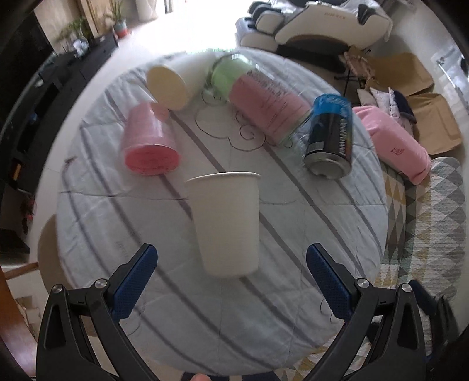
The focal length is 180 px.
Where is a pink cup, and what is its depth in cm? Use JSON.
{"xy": [149, 151], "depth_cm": 15.7}
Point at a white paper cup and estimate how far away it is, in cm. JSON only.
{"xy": [223, 201], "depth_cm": 14.2}
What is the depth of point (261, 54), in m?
0.270
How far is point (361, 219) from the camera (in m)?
0.220
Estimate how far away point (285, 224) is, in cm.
20.6
